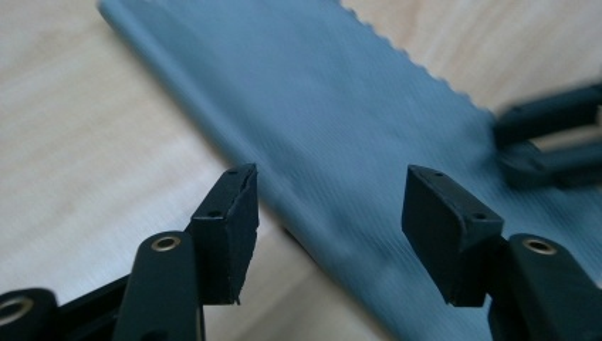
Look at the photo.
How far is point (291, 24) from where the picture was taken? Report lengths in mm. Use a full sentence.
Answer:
In camera coordinates, point (291, 24) has a depth of 182 millimeters.
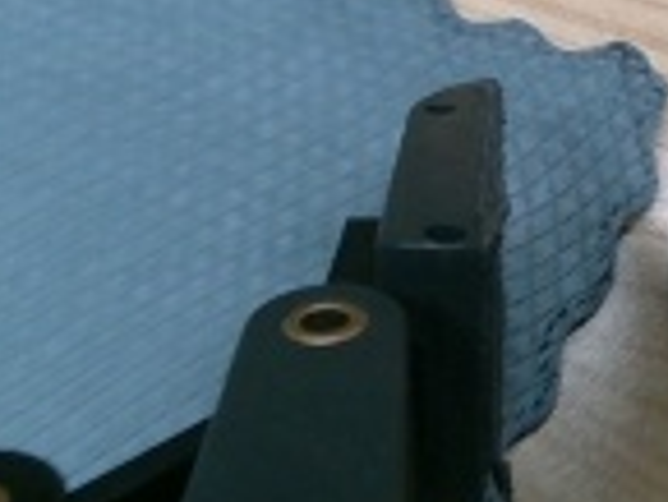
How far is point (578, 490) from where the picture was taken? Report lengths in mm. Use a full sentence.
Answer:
In camera coordinates, point (578, 490) has a depth of 103 millimeters.
